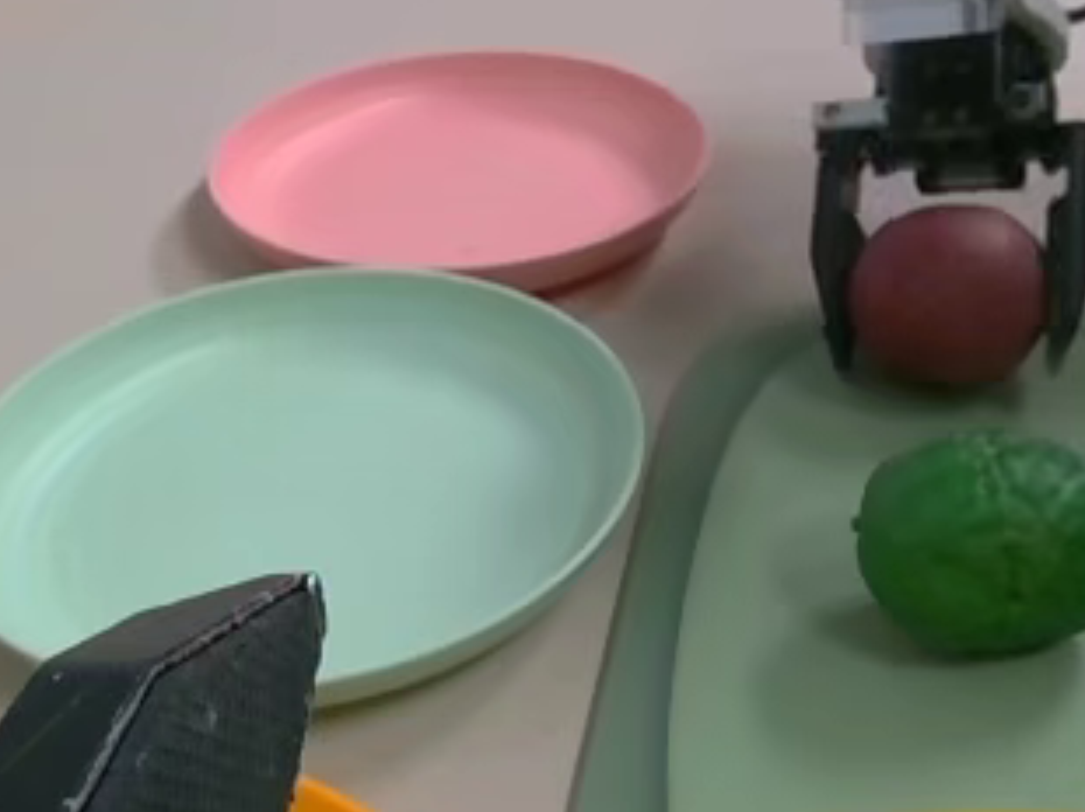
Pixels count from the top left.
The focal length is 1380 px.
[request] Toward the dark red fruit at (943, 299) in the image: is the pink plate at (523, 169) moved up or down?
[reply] down
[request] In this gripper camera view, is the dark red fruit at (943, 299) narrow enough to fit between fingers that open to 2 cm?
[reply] No
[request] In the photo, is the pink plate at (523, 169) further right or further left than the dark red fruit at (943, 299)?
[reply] left
